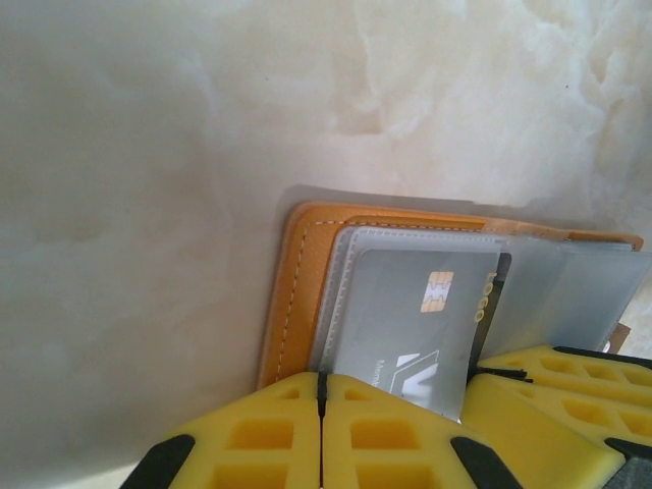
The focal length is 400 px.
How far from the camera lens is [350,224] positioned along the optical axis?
0.275 feet

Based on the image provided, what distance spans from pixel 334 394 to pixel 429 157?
0.057 metres

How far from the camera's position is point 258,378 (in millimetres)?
91

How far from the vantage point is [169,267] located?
0.071 meters

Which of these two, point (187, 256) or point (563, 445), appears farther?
point (563, 445)

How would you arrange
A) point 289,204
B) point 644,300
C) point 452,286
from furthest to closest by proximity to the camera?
point 644,300 > point 452,286 > point 289,204

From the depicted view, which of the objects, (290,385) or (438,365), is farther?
(438,365)

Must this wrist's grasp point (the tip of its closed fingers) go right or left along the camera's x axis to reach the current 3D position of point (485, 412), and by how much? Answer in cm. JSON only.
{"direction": "right", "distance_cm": 4.6}

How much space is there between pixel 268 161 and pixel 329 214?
1.6 centimetres

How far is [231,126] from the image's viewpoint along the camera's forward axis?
0.223ft

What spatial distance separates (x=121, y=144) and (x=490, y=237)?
3.46 inches

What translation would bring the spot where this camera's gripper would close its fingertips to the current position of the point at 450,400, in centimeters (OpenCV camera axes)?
(3.8, 1.1, 2.5)

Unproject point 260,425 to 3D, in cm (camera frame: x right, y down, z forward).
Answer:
(-1.0, 3.2, 7.1)

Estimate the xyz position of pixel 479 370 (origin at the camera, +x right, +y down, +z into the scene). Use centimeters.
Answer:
(4.8, 3.7, 12.0)

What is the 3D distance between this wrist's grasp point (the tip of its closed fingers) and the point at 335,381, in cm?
1.1

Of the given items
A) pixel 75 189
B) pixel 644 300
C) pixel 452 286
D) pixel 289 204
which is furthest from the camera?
pixel 644 300

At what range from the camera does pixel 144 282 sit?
70 millimetres

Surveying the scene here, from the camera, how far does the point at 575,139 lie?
125 mm

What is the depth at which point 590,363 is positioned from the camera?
12.6cm

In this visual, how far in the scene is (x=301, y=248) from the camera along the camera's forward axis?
0.264 feet

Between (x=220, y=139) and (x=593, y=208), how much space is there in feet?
0.472

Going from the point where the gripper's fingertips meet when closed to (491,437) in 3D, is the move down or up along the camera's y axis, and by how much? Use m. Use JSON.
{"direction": "down", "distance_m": 0.018}

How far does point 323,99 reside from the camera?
0.246 feet

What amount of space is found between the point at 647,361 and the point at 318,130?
0.136 metres

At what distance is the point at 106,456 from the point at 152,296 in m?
0.036

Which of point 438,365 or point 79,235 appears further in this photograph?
point 438,365

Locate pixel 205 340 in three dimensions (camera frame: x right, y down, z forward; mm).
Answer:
(-23, 19, 81)
